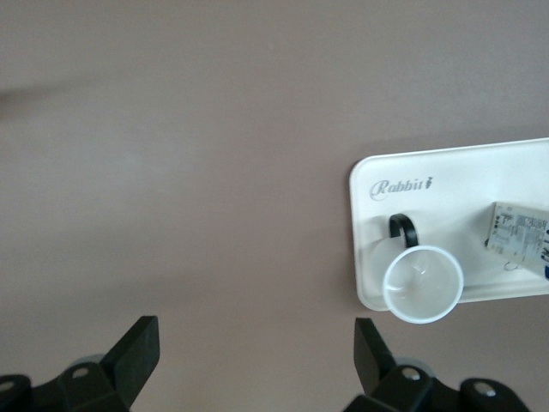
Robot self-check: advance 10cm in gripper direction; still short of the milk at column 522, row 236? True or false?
true
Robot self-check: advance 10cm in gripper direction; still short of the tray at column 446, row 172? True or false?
true
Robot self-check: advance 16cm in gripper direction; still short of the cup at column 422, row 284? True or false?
true
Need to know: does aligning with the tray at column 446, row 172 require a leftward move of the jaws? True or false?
false
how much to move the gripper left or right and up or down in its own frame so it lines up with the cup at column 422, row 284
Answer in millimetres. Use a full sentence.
In gripper coordinates, pointing the fingers straight at the cup at column 422, row 284 calls for a shift of 217mm to the right and 71mm down.
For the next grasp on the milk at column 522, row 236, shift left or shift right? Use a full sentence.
To bring the tool in line with the milk at column 522, row 236, nudge it right.
